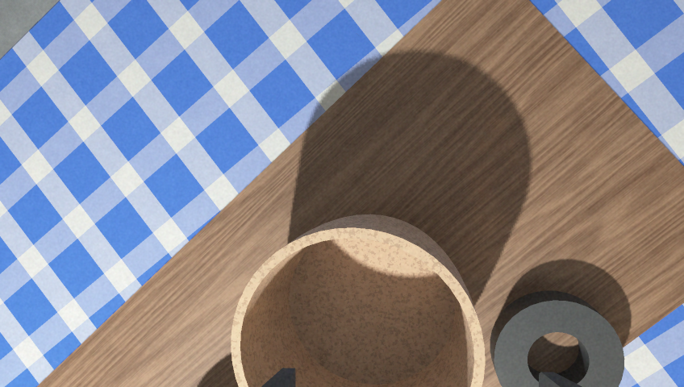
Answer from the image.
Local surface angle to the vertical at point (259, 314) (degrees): 2°
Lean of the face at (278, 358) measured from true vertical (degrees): 3°
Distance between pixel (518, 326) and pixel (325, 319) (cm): 11 centimeters
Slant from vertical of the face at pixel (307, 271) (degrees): 90°
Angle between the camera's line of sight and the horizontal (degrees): 80°
